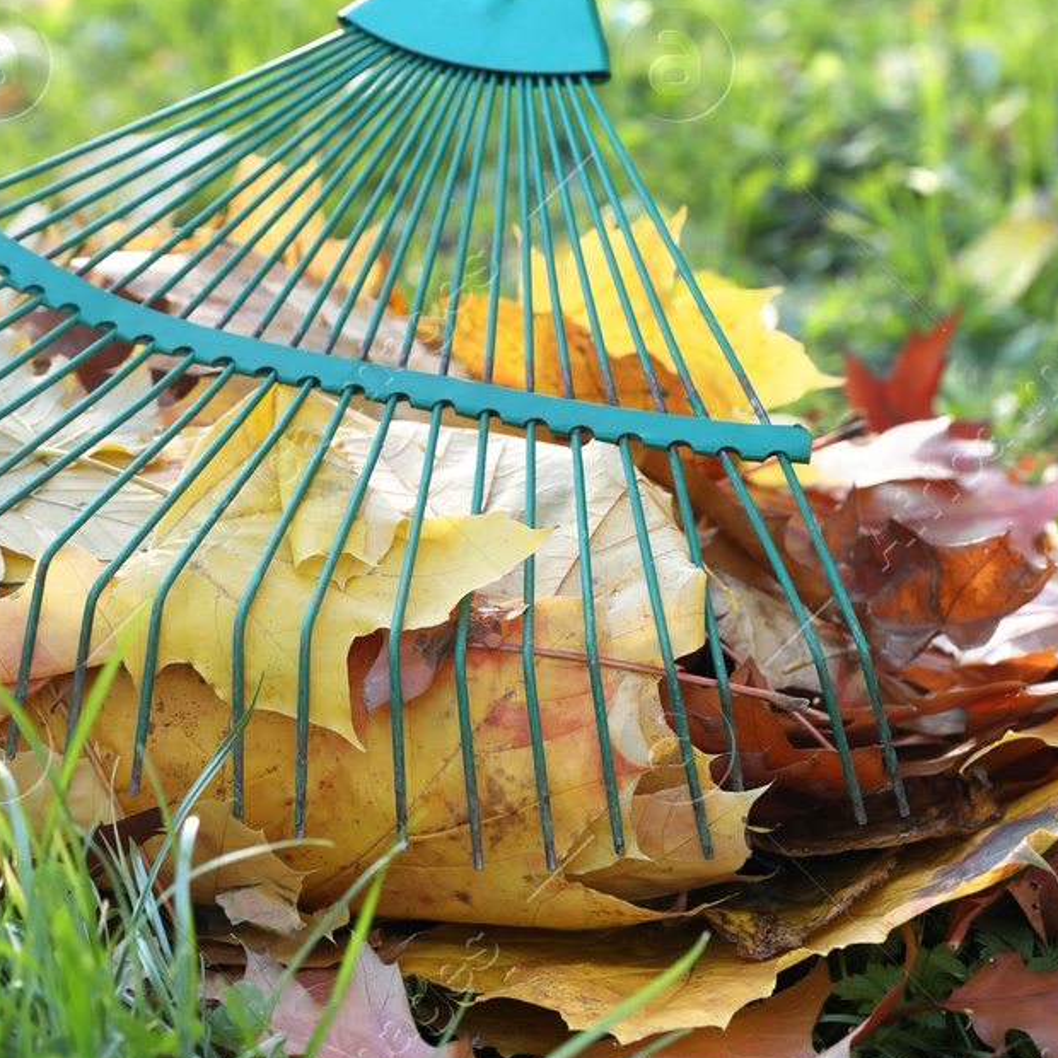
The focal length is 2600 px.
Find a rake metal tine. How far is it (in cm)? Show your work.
Location: (534, 444)
Opposite edges: (528, 133), (545, 866)
Apparent size = √((545 - 528)² + (866 - 133)²) = 733 px
True size ≈ 25.4 cm
Depth = focal length × true size / apparent size = 2600 × 25.4 / 733 = 90.1 cm
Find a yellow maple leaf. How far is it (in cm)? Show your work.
Location: (594, 975)
Opposite edges: (398, 958), (772, 990)
Apparent size = √((772 - 398)² + (990 - 958)²) = 375 px
True size ≈ 11.1 cm
Depth = focal length × true size / apparent size = 2600 × 11.1 / 375 = 77.0 cm
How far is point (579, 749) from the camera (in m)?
0.776
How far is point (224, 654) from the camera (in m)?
0.787
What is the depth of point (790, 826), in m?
0.820
